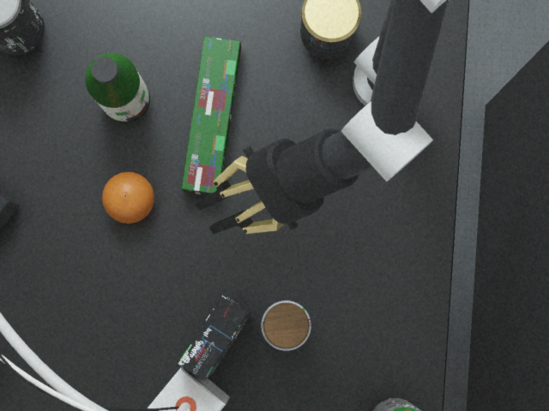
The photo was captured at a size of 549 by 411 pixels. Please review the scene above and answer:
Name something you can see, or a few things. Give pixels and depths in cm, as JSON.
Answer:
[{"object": "bottle", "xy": [117, 87], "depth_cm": 142.6}]

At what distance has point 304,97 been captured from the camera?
1.588m

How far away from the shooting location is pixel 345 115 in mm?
1586

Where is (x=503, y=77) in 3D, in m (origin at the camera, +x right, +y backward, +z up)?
(0.476, -2.497, 0.266)

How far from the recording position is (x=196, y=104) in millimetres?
1549

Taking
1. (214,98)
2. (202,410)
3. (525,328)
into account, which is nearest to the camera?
(202,410)

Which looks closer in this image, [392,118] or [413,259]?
[392,118]

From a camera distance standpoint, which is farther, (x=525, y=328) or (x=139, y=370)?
(x=525, y=328)

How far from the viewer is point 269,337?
1.438 m

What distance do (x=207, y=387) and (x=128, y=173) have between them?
29.5 centimetres

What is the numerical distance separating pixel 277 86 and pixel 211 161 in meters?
0.141

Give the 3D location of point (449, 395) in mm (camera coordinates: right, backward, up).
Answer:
(355, -2439, -385)

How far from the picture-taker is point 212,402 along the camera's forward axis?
1.420m

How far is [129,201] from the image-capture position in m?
1.517

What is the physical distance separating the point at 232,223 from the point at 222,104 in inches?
9.89

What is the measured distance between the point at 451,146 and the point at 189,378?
465mm

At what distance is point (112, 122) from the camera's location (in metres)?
1.587

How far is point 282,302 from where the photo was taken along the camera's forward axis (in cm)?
145.9
